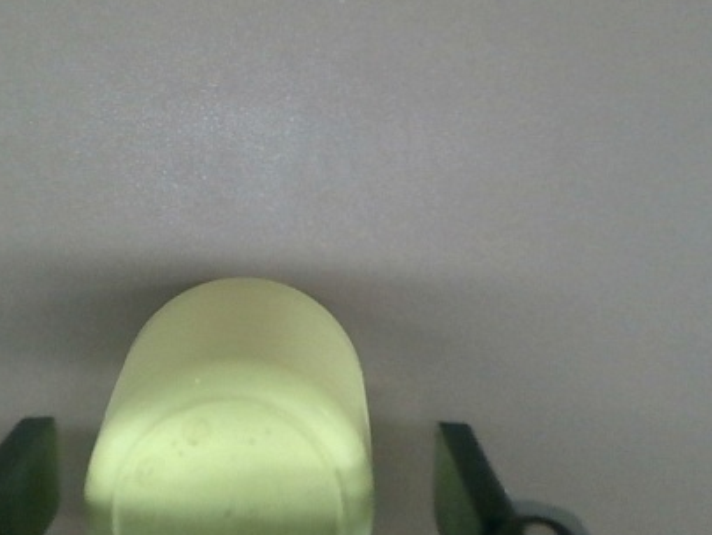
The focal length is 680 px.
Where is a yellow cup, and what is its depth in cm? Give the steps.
Position in the image: (229, 477)
Opposite edges: (95, 446), (370, 446)
Apparent size = 370 - 95 = 275 px
Real size: about 5.4 cm
Distance = focal length * real size / apparent size = 680 * 5.4 / 275 = 13.4 cm
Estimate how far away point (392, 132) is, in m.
0.216
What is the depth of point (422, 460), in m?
0.213
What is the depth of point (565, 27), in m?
0.220
